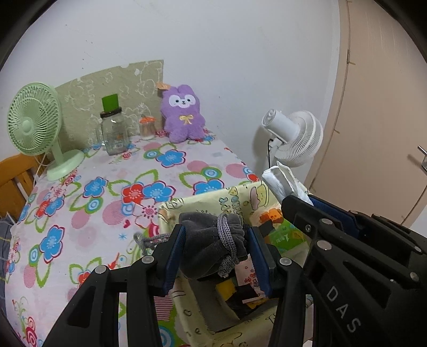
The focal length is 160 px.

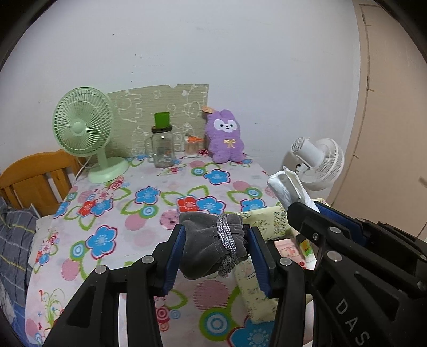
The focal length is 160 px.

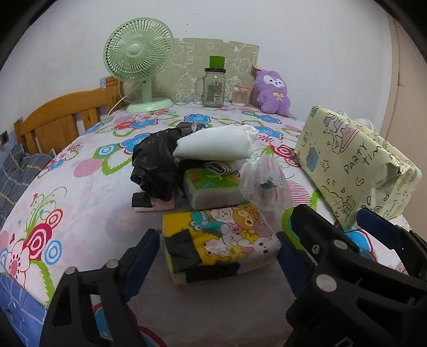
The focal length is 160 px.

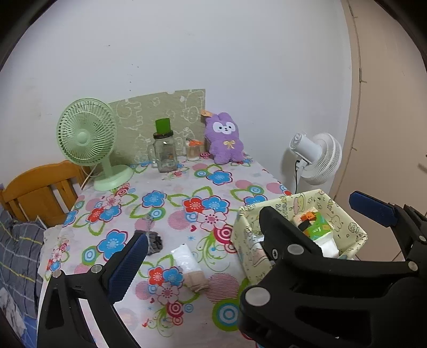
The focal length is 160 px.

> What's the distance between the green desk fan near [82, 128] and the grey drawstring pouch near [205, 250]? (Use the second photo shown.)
Roughly 45.7 centimetres.
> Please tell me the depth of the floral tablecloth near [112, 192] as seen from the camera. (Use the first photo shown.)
Roughly 31.8 centimetres.
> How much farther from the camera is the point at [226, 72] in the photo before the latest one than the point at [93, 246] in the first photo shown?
34.3 centimetres.
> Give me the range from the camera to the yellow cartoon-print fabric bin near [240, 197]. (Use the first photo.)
Roughly 20.6 centimetres.
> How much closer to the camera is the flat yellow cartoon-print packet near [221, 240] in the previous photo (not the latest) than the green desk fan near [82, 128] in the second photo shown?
21.3 centimetres.
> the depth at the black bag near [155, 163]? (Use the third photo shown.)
Roughly 12.7 centimetres.
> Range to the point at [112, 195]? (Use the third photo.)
Roughly 15.9 centimetres.
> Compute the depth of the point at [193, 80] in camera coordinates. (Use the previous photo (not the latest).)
Roughly 56.6 centimetres.
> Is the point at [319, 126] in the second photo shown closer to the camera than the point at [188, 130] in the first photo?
No.
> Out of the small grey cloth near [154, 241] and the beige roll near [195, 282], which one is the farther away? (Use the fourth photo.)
The small grey cloth.
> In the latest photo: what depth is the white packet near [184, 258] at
Roughly 26.9 centimetres.
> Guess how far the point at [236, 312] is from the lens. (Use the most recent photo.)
Roughly 19.9 centimetres.
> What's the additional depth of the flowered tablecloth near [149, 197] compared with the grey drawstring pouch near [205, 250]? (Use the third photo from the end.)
Roughly 31.0 centimetres.
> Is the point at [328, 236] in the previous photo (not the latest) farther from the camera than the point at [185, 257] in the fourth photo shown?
No.
